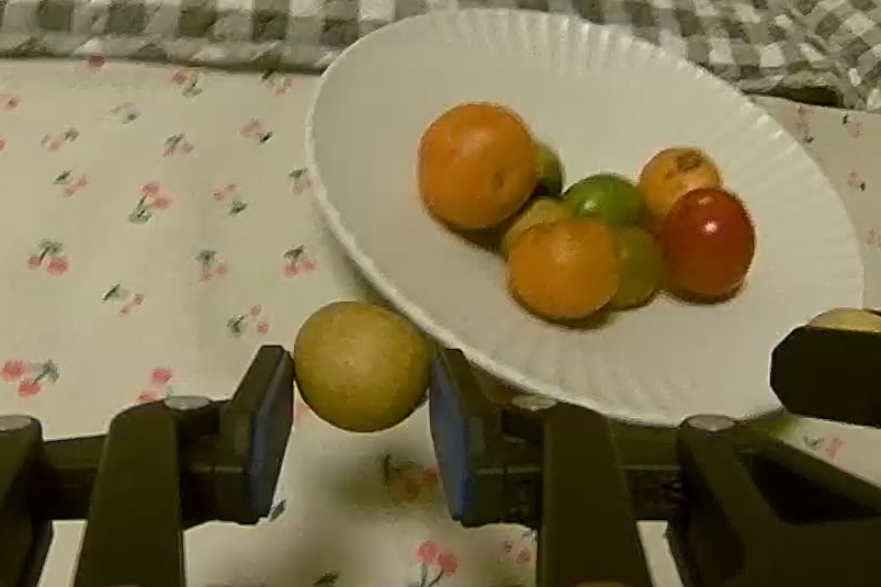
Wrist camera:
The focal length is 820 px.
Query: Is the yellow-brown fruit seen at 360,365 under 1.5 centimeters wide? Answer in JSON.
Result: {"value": false}
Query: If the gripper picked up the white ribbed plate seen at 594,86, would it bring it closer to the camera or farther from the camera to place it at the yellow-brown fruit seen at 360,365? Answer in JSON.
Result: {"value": "closer"}
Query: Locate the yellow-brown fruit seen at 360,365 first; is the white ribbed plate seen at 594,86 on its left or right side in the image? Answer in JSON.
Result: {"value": "right"}
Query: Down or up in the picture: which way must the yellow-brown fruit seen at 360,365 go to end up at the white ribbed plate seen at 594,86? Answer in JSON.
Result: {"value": "up"}
